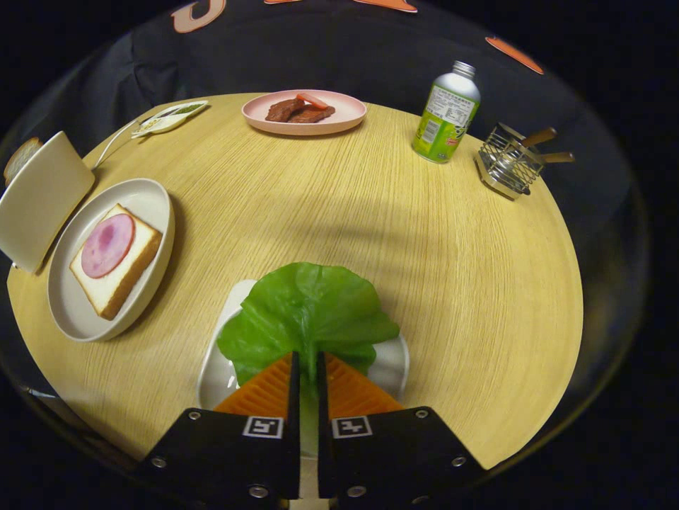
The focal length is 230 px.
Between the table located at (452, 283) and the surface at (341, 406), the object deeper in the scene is the table located at (452, 283).
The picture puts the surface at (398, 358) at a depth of 15.6 cm.
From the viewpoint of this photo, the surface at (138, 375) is 11.6 cm away.
